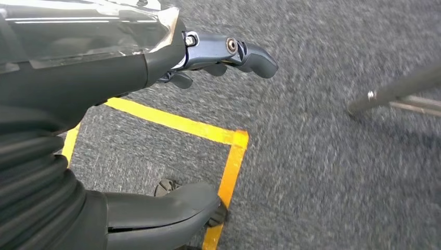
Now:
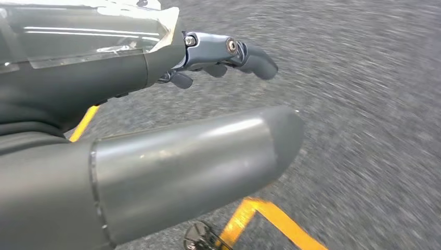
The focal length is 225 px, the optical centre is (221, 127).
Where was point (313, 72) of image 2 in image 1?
[211, 28]
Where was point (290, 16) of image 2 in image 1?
out of view
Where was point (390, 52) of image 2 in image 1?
out of view
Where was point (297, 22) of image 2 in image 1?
out of view
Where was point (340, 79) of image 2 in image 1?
[234, 30]
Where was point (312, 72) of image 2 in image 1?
[210, 28]
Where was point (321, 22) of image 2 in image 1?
out of view
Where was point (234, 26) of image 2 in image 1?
out of view
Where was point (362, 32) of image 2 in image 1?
out of view
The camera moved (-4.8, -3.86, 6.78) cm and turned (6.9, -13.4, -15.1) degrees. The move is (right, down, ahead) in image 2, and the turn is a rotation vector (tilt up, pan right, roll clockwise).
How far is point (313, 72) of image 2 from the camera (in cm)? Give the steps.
In image 1: (211, 28)
Lens distortion: small
Without the rotation = (211, 28) rotated by (-6.9, 13.4, 15.1) degrees = (285, 64)
Disparity in x = 285 − 313 = -28 px
Pixels from centre = 285 − 221 = 64 px
Depth = (focal length × move right − pixels from centre × move ahead) ÷ disparity = (225 × (-4.8) − 64 × 6.78) ÷ (-28) = (-1080 − 433.92) ÷ (-28) = -1513.92 ÷ (-28) = 54.1 cm
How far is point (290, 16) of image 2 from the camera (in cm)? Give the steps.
In image 1: out of view, so can't triangulate
Depth ≈ 58.0 cm
